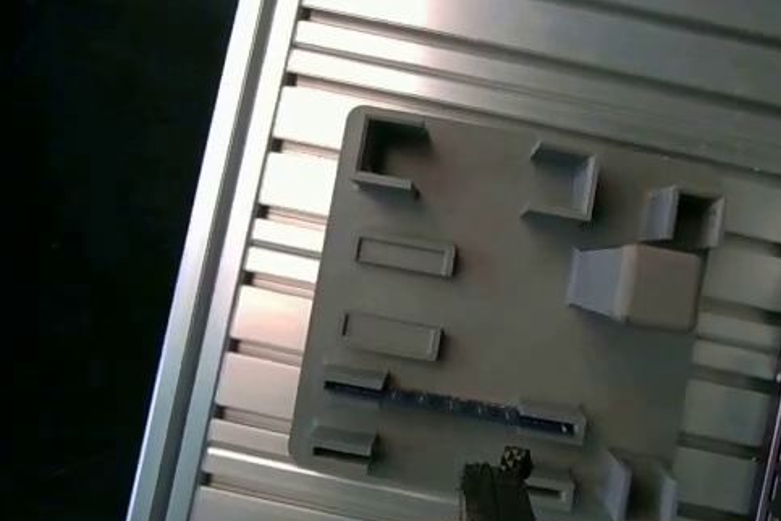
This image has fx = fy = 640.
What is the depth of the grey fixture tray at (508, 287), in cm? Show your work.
True span: about 21.6 cm
Edge pixels: (318, 282), (691, 344)
Span in the image = sqrt((691 - 318)^2 + (344 - 282)^2) = 378 px
Depth = focal length * true span / span in the image = 640 * 21.6 / 378 = 36.6 cm
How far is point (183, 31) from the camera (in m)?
1.18
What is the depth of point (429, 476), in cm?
36.3
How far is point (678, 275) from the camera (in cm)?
22.7
